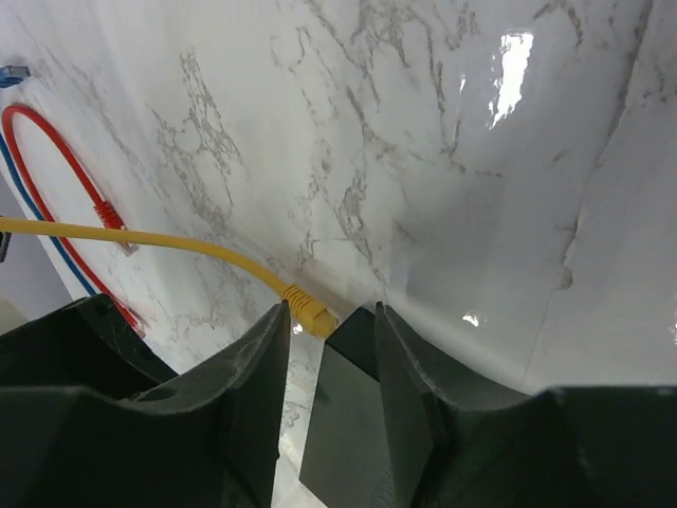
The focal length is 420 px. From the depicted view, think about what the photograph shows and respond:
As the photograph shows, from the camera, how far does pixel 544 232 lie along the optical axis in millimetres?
111

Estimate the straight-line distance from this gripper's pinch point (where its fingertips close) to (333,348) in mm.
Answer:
21

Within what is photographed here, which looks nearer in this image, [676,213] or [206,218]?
[676,213]

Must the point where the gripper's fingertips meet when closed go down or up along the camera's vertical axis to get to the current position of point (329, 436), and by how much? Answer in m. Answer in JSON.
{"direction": "down", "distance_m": 0.066}

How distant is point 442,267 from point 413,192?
2.8cm

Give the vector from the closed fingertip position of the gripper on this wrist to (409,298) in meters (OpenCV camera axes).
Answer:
(0.030, -0.004, 0.008)

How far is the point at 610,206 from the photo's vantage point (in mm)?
98

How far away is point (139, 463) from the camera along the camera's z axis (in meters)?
0.04

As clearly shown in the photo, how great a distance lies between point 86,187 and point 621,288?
333 mm

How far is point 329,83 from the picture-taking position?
0.429ft

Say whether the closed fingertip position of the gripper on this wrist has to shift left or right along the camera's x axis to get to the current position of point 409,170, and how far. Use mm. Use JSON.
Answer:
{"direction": "right", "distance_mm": 25}

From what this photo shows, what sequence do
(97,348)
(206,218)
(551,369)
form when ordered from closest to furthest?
(551,369), (97,348), (206,218)

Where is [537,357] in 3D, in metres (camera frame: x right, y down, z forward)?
(0.065, 0.033, 0.133)

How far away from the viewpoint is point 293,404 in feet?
0.92

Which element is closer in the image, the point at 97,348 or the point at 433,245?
the point at 433,245

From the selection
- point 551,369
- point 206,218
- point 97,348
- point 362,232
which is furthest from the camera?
point 206,218

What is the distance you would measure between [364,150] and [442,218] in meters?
0.03

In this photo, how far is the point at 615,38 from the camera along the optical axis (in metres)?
0.08

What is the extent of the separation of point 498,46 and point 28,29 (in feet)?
0.93

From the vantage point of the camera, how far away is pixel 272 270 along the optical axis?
20.9 cm

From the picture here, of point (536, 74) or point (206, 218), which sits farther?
point (206, 218)

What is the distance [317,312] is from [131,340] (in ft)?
0.34

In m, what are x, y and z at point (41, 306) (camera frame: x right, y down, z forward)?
(-0.444, 0.077, 0.616)

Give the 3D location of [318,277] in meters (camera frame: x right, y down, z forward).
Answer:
(-0.008, 0.010, 0.187)

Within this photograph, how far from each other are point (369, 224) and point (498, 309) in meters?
0.05

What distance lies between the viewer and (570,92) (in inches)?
3.61

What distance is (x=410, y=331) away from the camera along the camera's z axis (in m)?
0.11
